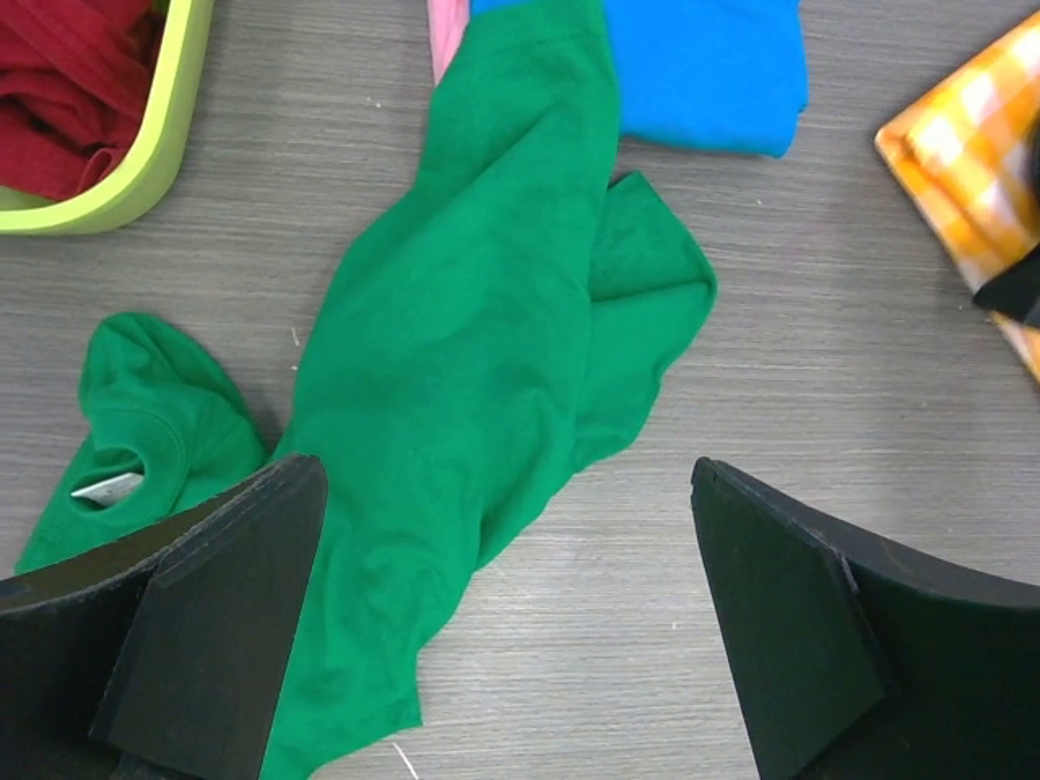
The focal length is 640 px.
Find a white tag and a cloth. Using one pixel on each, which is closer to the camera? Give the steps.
White tag: at (106, 494), depth ≈ 28.8 cm
Cloth: at (954, 147), depth ≈ 38.6 cm
Comparison: 28.8 < 38.6
Answer: white tag
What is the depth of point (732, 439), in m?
0.39
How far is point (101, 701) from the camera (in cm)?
6.9
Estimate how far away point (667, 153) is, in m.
0.39
